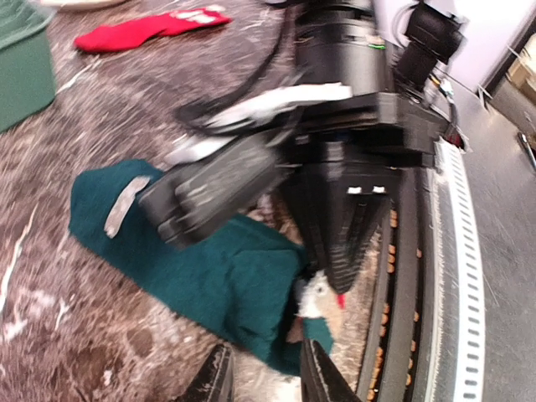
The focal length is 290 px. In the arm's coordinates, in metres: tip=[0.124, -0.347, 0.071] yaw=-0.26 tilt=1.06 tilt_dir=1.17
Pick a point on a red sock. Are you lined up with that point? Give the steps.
Red sock: pixel (127, 35)
Going straight down, the gripper lands at: (237, 363)
Gap right in the picture ≈ -0.160 m
Gap up in the picture ≈ 0.334 m
Picture right, in the arm's axes = (cos(yaw), sin(yaw)) = (cos(-0.26), sin(-0.26)) = (0.966, -0.257)
Picture up, in the arm's axes = (-sin(yaw), cos(yaw)) = (0.257, 0.966)
Move = gap right × picture right + gap up × picture up = -0.160 × (0.966, -0.257) + 0.334 × (0.257, 0.966) = (-0.069, 0.364) m
New position = tip + move = (0.124, -0.347) + (-0.069, 0.364) = (0.055, 0.017) m
Length of the move = √((-0.069)² + 0.364²) = 0.370 m
Lined up (within 0.02 m)? 0.370 ≥ 0.02, so no
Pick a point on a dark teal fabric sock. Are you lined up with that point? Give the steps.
Dark teal fabric sock: pixel (229, 282)
Going straight down, the gripper lands at: (237, 363)
Gap right in the picture ≈ -0.008 m
Gap up in the picture ≈ 0.045 m
Picture right, in the arm's axes = (cos(yaw), sin(yaw)) = (cos(-0.26), sin(-0.26)) = (0.966, -0.257)
Picture up, in the arm's axes = (-sin(yaw), cos(yaw)) = (0.257, 0.966)
Move = gap right × picture right + gap up × picture up = -0.008 × (0.966, -0.257) + 0.045 × (0.257, 0.966) = (0.004, 0.046) m
New position = tip + move = (0.124, -0.347) + (0.004, 0.046) = (0.128, -0.301) m
Length of the move = √(0.004² + 0.046²) = 0.046 m
Lined up (within 0.02 m)? 0.046 ≥ 0.02, so no
